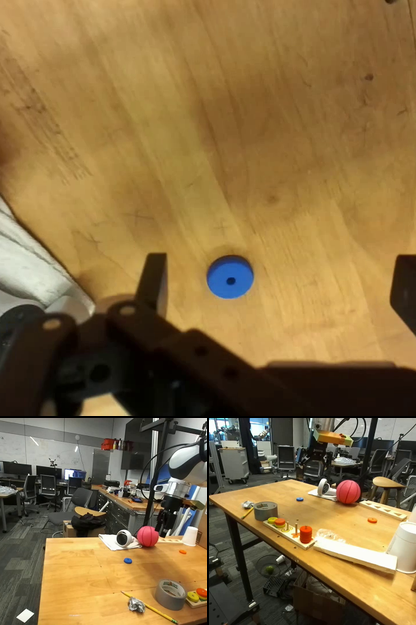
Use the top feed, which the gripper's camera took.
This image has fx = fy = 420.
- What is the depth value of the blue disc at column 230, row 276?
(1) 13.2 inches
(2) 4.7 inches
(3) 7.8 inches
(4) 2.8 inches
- 1
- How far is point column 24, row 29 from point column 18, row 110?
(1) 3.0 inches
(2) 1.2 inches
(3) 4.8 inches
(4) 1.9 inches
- 4
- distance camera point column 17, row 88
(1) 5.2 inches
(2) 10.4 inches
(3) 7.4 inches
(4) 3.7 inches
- 2
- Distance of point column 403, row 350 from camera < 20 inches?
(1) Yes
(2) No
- 1
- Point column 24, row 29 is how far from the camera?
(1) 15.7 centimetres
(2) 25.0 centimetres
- 2
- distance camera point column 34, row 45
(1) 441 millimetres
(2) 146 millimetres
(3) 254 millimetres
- 3
